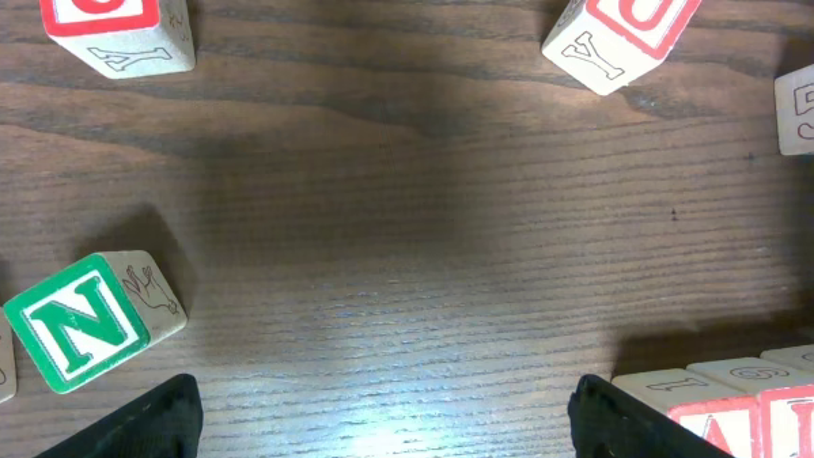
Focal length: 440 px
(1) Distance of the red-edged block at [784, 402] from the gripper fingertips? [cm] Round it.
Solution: 13
